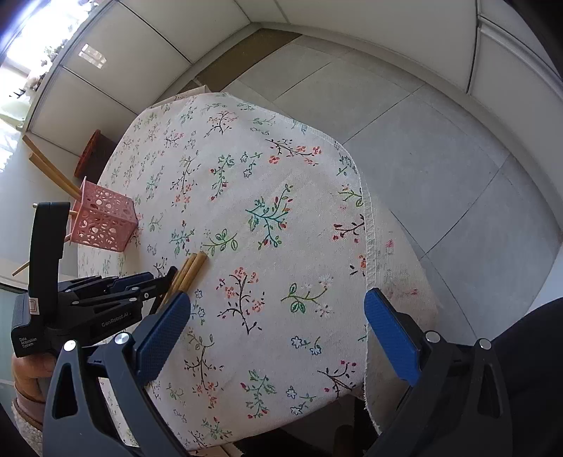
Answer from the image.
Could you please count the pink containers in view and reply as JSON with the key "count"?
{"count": 1}
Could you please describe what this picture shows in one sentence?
A wide-angle view from a gripper with black jaws shows a table with a floral cloth, holding a pink container and some slim tan and dark sticks, with another black device held by a hand at the left and a grey tiled floor beyond.
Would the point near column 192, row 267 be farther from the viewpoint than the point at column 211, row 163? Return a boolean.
False
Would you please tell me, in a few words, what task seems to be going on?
Handling slim sticks on a table
